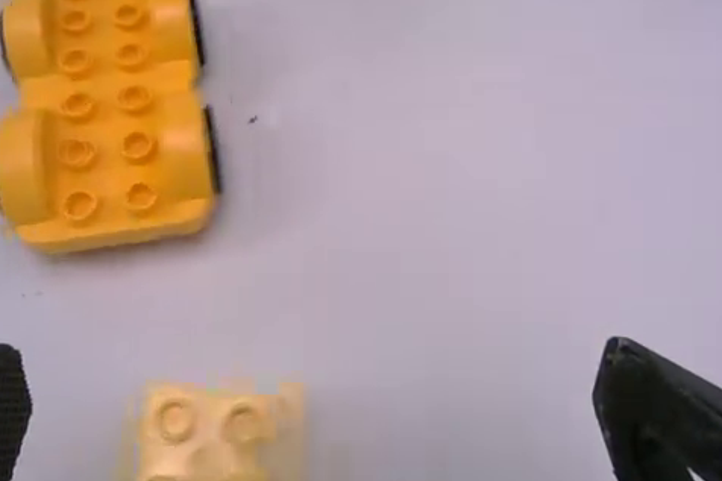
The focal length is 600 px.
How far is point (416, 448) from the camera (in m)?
0.155
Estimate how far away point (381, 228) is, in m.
0.184
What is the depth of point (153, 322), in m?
0.166
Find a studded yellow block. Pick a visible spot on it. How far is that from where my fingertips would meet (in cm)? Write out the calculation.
Where the fingertips would meet: at (309, 376), depth ≈ 9.5 cm
Studded yellow block: at (102, 160), depth ≈ 16.5 cm
Ahead = object depth − fingertip depth = 16.5 − 9.5 = 7.0 cm
Right of the fingertips ≈ -5.7 cm
Down from the fingertips ≈ -3.4 cm
Distance = √(ahead² + right² + down²) = √(7.0² + (-5.7)² + (-3.4)²) = 9.6 cm
